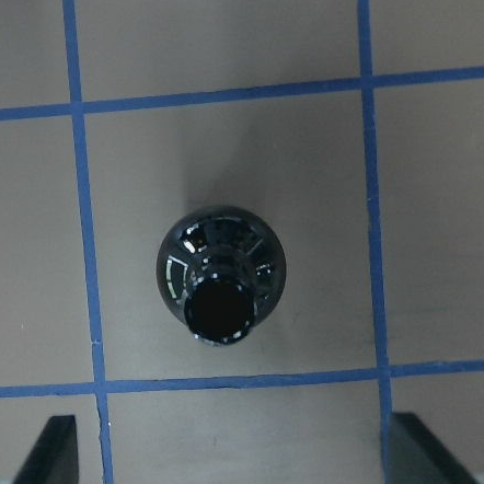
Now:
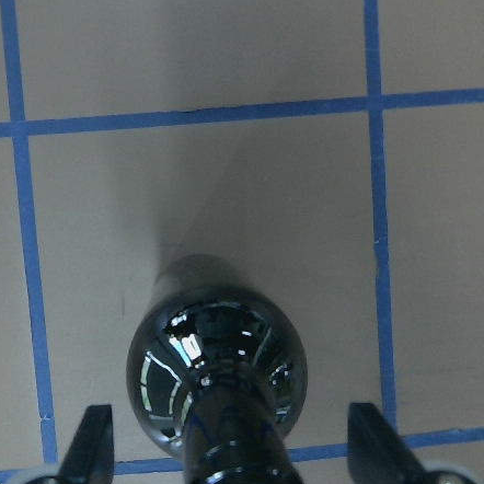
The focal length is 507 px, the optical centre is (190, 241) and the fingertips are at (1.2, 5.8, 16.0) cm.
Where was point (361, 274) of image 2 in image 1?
[356, 226]
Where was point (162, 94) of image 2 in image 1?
[191, 79]
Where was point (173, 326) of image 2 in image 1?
[187, 234]
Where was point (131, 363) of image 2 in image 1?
[160, 269]
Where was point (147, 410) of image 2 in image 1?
[173, 298]
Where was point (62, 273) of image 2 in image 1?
[110, 224]
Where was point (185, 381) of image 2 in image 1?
[191, 264]
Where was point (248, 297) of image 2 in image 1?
[248, 216]
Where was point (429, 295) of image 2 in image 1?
[415, 245]
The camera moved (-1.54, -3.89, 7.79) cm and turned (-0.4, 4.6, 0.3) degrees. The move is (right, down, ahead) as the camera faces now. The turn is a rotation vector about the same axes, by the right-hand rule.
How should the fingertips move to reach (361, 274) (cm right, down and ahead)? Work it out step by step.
Same point in image 1: (356, 226)
Lens distortion: small
With the camera's turn undone = (356, 226) rotated by (0.4, -4.6, -0.3) degrees = (312, 222)
Shift in y = 222 - 274 = -52 px
Pixels from centre = 222 - 241 = -19 px
Depth = (focal length × move down - pixels from centre × move ahead) / shift = (507 × (-3.89) - (-19) × 7.79) / (-52) = (-1972.23 - (-148.01)) / (-52) = -1824.22 / (-52) = 35.1 cm
Right of the camera = (x - centre x) × depth / focal length = (361 - 190) × 35.1 / 507 = 11.8 cm
Down from the camera = (y - centre y) × depth / focal length = (274 - 241) × 35.1 / 507 = 2.3 cm
Offset = (right, down, depth) - fingertips = (11.8, 2.3, 35.1) - (1.2, 5.8, 16.0) = (10.6, -3.5, 19.1) cm
Would the fingertips close on that exact spot? no
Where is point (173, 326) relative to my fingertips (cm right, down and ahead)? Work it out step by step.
Same point in image 1: (187, 234)
Lens distortion: small
With the camera's turn undone = (187, 234) rotated by (0.4, -4.6, -0.3) degrees = (146, 231)
Shift in y = 231 - 326 = -95 px
Pixels from centre = 231 - 241 = -10 px
Depth = (focal length × move down - pixels from centre × move ahead) / shift = (507 × (-3.89) - (-10) × 7.79) / (-95) = (-1972.23 - (-77.9)) / (-95) = -1894.33 / (-95) = 19.9 cm
Right of the camera = (x - centre x) × depth / focal length = (173 - 190) × 19.9 / 507 = -0.7 cm
Down from the camera = (y - centre y) × depth / focal length = (326 - 241) × 19.9 / 507 = 3.3 cm
Offset = (right, down, depth) - fingertips = (-0.7, 3.3, 19.9) - (1.2, 5.8, 16.0) = (-1.9, -2.5, 3.9) cm
Would the fingertips close on that exact spot? no
